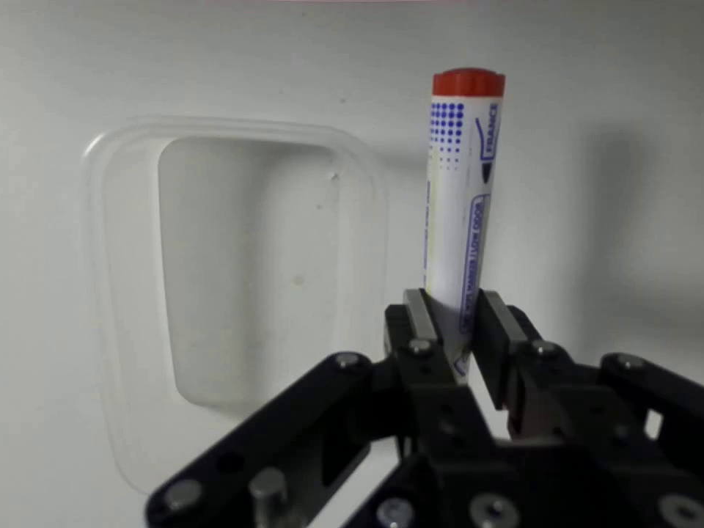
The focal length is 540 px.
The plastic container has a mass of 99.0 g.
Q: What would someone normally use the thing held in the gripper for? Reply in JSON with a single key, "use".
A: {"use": "writing or drawing"}
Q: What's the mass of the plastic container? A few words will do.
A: 99.0 g
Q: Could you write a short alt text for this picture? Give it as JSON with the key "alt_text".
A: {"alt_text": "A black robotic gripper holding a white marker with a red end beside an empty clear plastic container on a pale surface"}
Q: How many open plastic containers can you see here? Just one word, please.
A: One
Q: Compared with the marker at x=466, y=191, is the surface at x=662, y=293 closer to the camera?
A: Nope.
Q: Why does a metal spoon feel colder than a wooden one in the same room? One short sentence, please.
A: Metal conducts heat away from your hand faster than wood does.
